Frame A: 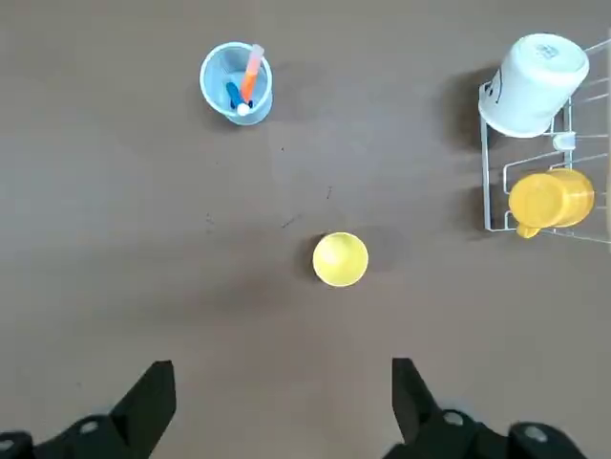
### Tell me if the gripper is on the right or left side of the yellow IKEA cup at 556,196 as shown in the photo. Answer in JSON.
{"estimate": "left"}

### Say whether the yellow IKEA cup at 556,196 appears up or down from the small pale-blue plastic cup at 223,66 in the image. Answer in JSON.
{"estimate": "down"}

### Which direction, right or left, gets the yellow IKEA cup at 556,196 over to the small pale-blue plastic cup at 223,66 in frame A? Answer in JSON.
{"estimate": "left"}

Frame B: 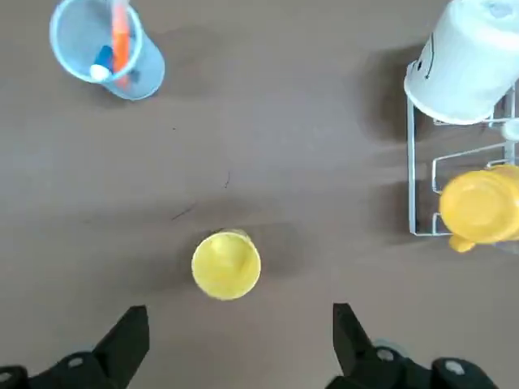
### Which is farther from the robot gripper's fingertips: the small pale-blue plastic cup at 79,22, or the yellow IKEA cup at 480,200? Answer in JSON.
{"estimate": "small pale-blue plastic cup"}

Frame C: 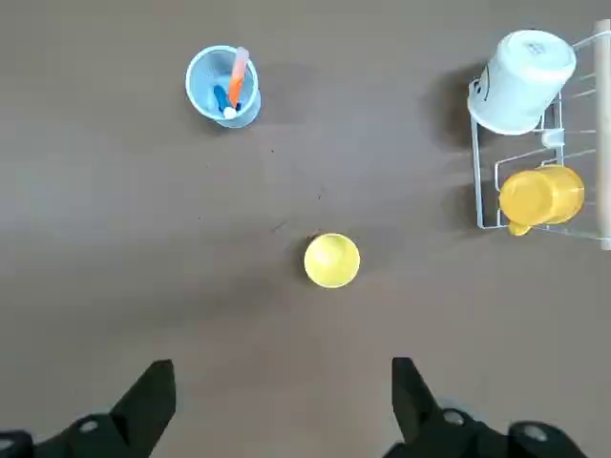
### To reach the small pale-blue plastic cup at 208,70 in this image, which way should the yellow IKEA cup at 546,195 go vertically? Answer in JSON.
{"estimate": "up"}

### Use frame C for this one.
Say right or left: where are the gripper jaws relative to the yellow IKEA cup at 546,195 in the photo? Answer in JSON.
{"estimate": "left"}

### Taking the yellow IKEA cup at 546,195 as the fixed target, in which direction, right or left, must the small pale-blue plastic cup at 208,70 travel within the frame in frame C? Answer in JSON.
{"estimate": "right"}

